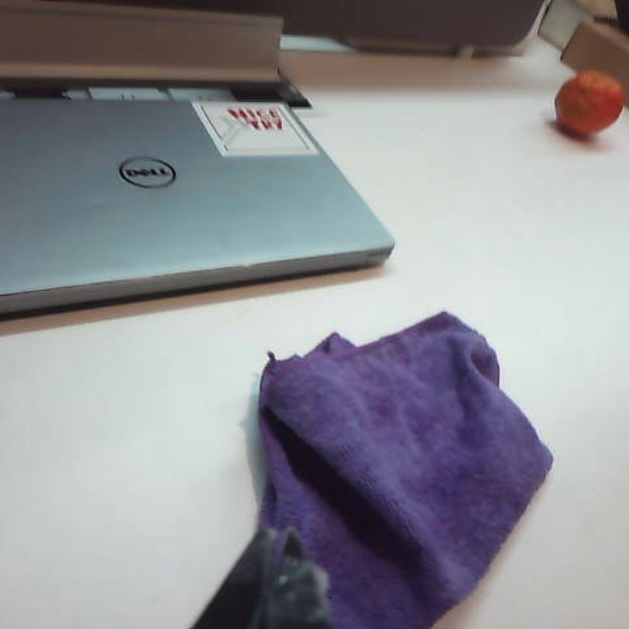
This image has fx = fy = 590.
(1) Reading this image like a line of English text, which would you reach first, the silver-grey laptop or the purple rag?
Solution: the silver-grey laptop
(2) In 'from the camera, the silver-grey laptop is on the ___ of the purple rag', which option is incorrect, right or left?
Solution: right
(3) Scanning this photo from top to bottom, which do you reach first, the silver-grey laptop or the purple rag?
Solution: the silver-grey laptop
